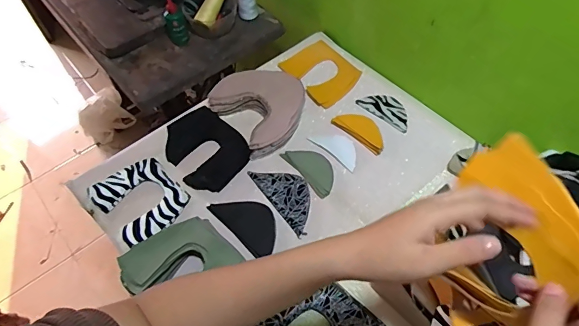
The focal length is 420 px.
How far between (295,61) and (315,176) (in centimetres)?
28.0

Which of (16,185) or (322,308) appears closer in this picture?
(322,308)

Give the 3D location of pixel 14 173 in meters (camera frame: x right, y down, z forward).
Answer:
(-1.081, 0.040, 1.636)

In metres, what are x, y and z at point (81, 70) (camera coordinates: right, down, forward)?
(-0.980, -0.437, 1.962)

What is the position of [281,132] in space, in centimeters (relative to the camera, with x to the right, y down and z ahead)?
(-1.6, -5.6, 77.4)

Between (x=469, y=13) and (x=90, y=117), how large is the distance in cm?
141.8

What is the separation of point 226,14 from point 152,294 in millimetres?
757

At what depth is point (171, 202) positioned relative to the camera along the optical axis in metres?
0.71

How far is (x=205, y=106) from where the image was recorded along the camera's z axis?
2.632ft

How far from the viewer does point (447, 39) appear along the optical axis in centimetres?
68.8

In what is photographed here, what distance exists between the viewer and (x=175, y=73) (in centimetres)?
91.9

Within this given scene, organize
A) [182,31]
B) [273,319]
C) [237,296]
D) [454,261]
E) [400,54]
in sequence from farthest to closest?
[182,31] → [400,54] → [273,319] → [237,296] → [454,261]

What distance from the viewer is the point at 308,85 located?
839mm

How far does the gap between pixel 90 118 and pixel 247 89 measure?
1.04 metres

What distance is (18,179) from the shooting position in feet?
5.32

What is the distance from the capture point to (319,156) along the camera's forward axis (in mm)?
759

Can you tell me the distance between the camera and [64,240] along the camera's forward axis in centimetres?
146.7

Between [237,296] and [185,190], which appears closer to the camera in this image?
[237,296]

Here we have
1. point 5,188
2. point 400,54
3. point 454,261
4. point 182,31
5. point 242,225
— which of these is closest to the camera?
point 454,261

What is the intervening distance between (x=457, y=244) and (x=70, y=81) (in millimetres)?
2092

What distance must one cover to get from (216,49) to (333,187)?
16.84 inches

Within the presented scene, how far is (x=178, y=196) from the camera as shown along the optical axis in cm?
71.9

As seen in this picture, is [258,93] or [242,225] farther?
[258,93]
